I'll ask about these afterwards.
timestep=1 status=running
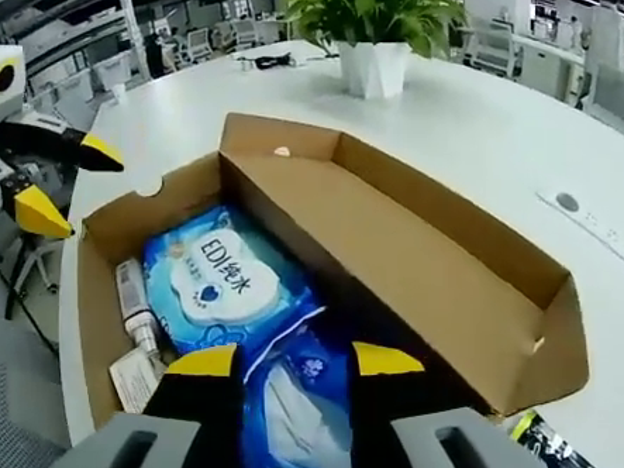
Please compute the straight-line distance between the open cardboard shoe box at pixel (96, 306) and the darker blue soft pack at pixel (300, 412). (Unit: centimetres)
~15.9 cm
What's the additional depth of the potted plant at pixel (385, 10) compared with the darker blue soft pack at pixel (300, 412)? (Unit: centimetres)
~27.9 cm
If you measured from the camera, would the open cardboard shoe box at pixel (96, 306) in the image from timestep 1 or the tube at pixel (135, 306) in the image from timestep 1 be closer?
the open cardboard shoe box
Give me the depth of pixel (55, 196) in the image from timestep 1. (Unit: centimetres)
~167.2 cm
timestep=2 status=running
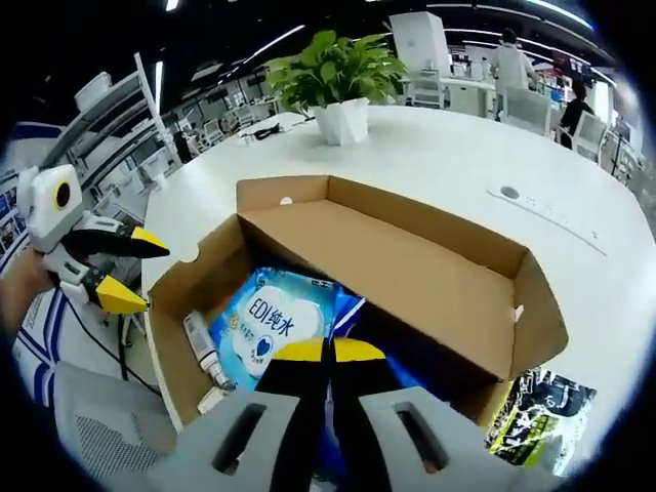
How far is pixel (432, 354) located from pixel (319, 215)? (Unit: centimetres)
~20.3 cm
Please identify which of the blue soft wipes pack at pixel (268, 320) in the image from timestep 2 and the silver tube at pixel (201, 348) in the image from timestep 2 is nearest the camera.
the blue soft wipes pack
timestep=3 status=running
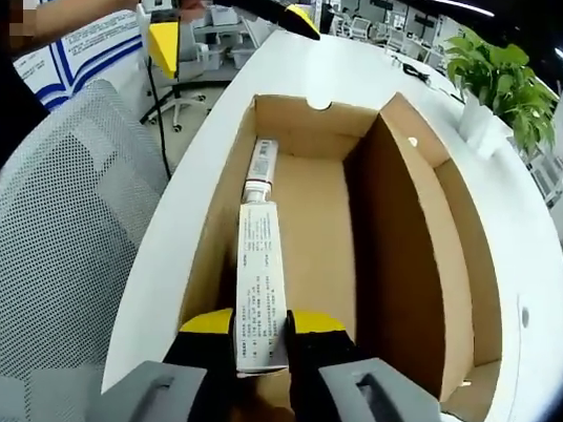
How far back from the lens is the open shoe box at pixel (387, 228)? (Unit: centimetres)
~19.5 cm
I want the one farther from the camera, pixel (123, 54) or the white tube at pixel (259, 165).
pixel (123, 54)
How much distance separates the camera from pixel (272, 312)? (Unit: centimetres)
~11.4 cm
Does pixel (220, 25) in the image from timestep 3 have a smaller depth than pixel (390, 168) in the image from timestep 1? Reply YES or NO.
NO
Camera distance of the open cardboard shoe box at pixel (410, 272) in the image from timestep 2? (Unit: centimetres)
~16.2 cm
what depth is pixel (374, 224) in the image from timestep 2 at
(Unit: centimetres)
~26.4 cm
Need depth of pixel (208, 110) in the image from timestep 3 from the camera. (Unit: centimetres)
~174.1 cm
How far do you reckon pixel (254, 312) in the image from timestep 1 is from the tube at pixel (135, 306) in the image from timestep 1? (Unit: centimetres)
~11.1 cm
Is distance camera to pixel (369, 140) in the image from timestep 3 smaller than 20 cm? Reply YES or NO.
NO
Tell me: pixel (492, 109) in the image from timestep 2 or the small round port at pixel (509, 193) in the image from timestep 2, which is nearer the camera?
the small round port at pixel (509, 193) in the image from timestep 2
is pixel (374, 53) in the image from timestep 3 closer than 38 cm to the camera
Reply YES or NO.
NO
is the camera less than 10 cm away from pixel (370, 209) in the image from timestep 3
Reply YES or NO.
NO
